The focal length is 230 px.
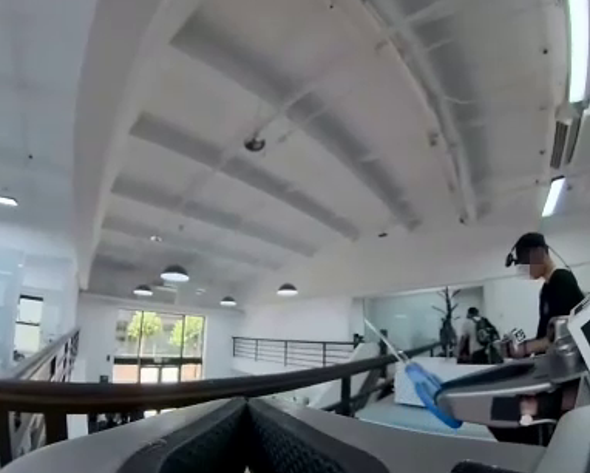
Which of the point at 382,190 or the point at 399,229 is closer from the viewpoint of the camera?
the point at 382,190

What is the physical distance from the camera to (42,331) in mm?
2634

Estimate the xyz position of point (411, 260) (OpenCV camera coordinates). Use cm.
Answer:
(261.0, 46.1, 516.4)

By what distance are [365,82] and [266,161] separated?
70.86 inches

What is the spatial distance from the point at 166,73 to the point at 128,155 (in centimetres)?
150.3

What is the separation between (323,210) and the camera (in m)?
5.068

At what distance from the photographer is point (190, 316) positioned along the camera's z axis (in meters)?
5.858

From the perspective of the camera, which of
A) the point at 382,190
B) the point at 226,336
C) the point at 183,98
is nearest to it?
the point at 183,98

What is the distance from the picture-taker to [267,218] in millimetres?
5143

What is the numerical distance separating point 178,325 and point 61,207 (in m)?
4.171

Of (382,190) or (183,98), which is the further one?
(382,190)

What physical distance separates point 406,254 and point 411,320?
1.666 meters

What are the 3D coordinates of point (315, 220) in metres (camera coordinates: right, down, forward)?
(0.443, -0.346, 5.095)

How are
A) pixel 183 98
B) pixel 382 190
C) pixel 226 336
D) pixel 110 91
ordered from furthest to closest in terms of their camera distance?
pixel 226 336 → pixel 382 190 → pixel 183 98 → pixel 110 91

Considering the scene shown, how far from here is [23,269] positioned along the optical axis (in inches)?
105.65

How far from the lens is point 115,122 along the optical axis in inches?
36.26

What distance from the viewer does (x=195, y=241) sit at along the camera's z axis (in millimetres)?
5214

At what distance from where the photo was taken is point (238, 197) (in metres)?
4.301

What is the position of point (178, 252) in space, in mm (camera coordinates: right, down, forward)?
(-3016, 350, 5595)

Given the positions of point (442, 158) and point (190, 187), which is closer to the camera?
point (442, 158)

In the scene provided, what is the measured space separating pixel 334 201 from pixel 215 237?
276.3 centimetres

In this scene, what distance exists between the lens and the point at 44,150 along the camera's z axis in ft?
7.316

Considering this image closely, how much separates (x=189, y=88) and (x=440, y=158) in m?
3.212
